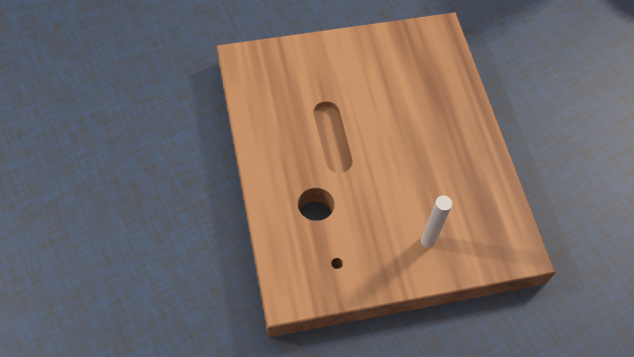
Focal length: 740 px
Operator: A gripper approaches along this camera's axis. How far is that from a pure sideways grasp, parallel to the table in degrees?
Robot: 61 deg.
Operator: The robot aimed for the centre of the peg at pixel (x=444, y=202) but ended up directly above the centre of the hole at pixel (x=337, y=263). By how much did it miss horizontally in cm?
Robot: 3.8 centimetres.
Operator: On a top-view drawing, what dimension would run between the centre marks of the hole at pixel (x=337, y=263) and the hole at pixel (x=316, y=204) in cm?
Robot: 2.7 centimetres.
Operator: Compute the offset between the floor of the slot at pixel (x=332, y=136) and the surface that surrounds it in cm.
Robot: 0.4 centimetres.
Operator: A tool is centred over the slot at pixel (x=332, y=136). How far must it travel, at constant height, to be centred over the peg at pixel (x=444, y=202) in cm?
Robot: 6.2 centimetres.
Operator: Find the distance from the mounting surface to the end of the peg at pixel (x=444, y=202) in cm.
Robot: 3.4 centimetres.
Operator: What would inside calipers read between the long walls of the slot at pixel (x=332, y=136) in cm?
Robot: 1.2 centimetres.
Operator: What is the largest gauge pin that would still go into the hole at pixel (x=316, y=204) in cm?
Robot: 1.5 centimetres.
